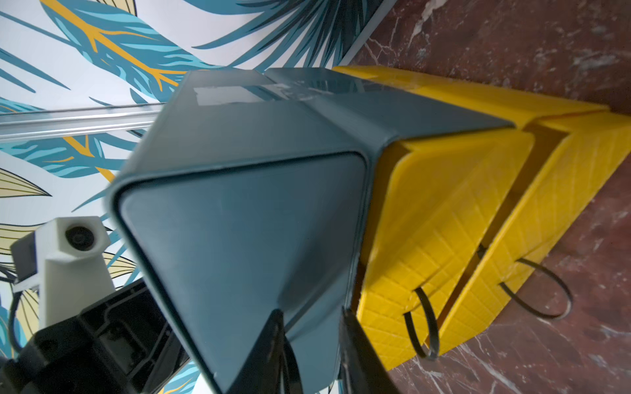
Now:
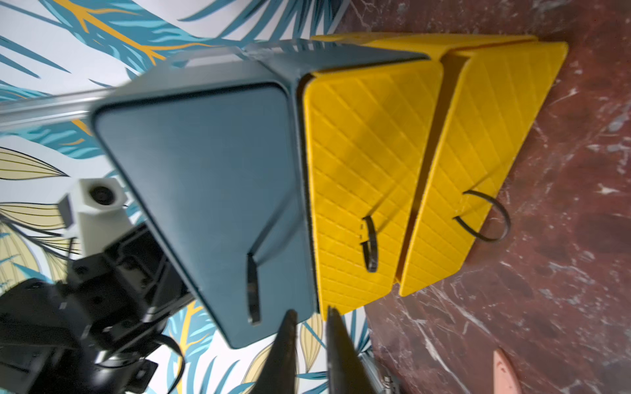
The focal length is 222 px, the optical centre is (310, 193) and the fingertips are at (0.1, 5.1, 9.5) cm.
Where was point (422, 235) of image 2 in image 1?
[465, 303]
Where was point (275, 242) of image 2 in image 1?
[314, 317]
